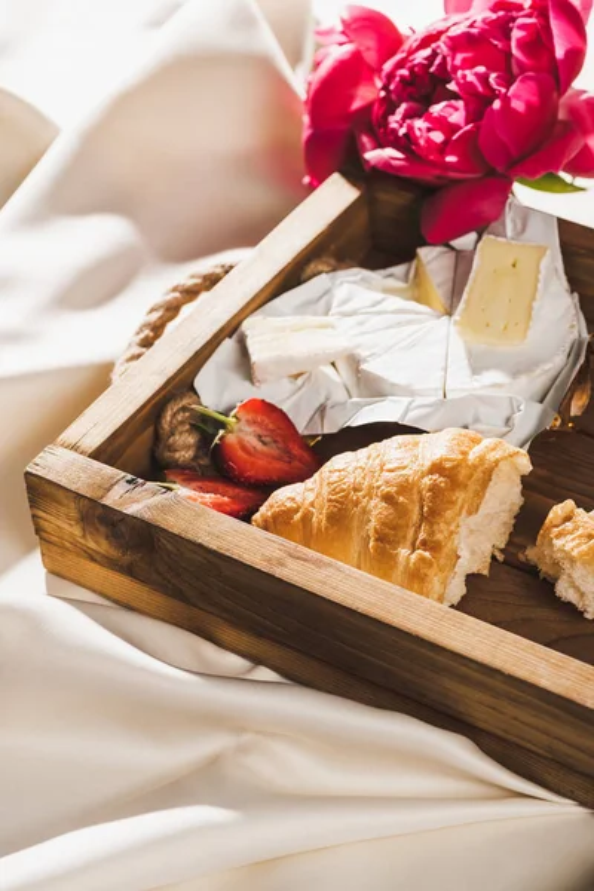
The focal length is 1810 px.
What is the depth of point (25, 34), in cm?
89.9
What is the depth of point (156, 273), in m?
0.78
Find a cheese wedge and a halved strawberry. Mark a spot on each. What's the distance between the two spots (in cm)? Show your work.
Cheese wedge: at (501, 291), depth ≈ 70.8 cm
Halved strawberry: at (262, 446), depth ≈ 66.1 cm
Gap in the image plane ≈ 11.0 cm
Depth gap = 70.8 - 66.1 = 4.7 cm
Distance = √(gap in the image plane² + depth gap²) = √(11.0² + 4.7²) = 12.0 cm
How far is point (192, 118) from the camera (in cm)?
81.9
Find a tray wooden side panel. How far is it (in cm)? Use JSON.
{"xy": [222, 317], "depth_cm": 68.6}
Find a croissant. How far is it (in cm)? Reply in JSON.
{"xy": [407, 510], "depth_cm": 61.1}
